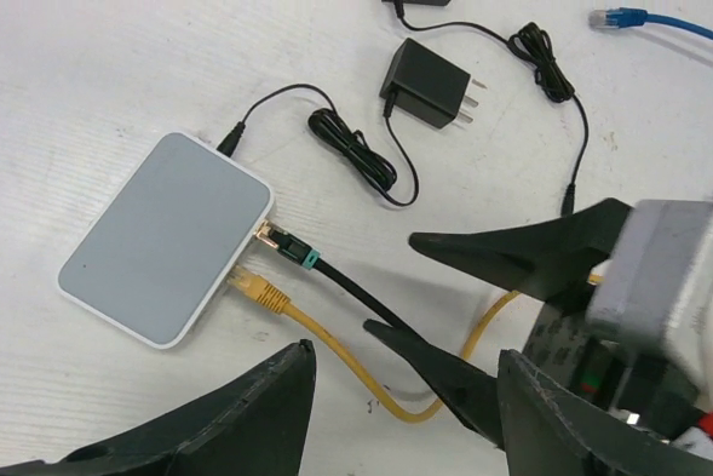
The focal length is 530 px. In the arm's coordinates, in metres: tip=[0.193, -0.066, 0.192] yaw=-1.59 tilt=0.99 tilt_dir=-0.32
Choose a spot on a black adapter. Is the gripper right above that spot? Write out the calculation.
Black adapter: pixel (426, 81)
Spot straight below the gripper: (289, 335)
Error right in the picture ≈ 0.078 m
Error up in the picture ≈ 0.162 m
Picture right, in the arm's axes = (cos(yaw), sin(yaw)) = (cos(-1.59), sin(-1.59)) = (-0.019, -1.000)
Picture up, in the arm's axes = (-sin(yaw), cos(yaw)) = (1.000, -0.019)
Move = error right × picture right + error up × picture up = 0.078 × (-0.019, -1.000) + 0.162 × (1.000, -0.019) = (0.161, -0.081) m
Target = tip + move = (0.193, -0.066) + (0.161, -0.081) = (0.354, -0.147) m
Distance to move = √(0.161² + (-0.081)²) = 0.180 m
Lined up (within 0.02 m)? 0.180 ≥ 0.02, so no
